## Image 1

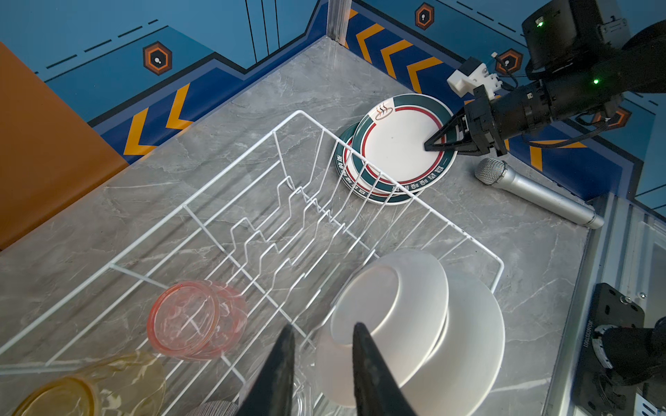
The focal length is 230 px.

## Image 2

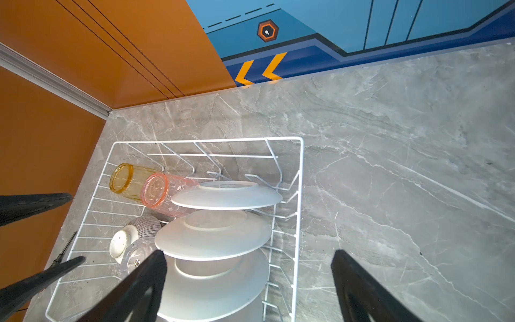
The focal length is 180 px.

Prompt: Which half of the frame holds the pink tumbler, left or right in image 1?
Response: left

